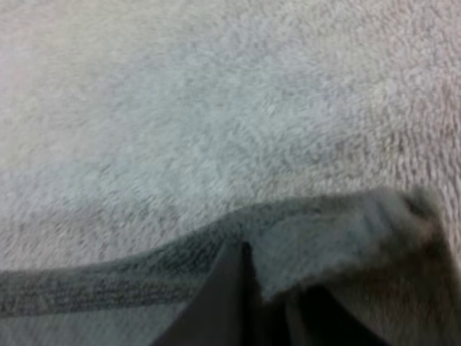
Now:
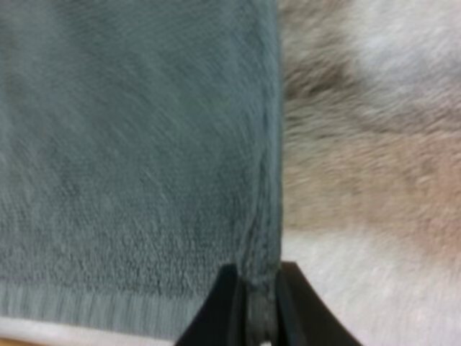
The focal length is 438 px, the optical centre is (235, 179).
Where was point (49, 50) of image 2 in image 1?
out of view
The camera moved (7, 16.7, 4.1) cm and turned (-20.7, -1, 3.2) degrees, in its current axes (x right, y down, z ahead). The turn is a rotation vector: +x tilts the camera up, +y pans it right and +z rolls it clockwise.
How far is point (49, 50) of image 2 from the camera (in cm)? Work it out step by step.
In image 1: out of view, so can't triangulate
Depth by eye ≈ 16.9 cm
